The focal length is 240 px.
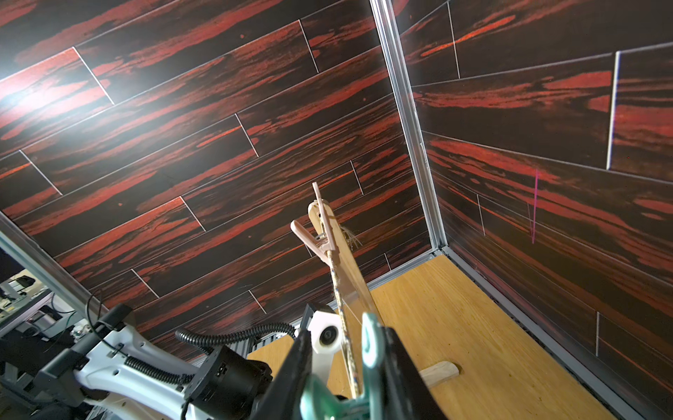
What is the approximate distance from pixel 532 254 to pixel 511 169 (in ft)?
0.53

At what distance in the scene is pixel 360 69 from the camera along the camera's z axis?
0.63 meters

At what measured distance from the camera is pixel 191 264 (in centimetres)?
71.4

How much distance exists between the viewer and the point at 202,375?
9.47 inches

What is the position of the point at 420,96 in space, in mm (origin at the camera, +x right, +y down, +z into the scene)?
(203, -266, 598)

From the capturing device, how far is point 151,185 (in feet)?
2.03

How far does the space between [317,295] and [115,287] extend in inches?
23.90

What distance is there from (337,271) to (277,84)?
0.56m

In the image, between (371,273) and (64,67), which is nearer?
(64,67)

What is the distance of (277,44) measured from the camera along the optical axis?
1.872 feet

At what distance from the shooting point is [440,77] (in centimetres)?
48.6

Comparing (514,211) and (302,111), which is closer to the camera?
(514,211)

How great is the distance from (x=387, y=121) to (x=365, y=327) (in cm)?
67.6

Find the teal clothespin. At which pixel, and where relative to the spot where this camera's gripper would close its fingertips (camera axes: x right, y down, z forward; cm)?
(372,349), offset (1.0, -0.8, -1.9)

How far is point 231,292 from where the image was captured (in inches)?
30.47

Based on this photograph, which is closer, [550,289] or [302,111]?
[550,289]

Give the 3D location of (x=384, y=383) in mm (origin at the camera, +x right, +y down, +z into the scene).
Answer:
(13, 47, 67)

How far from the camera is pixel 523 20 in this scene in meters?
0.28
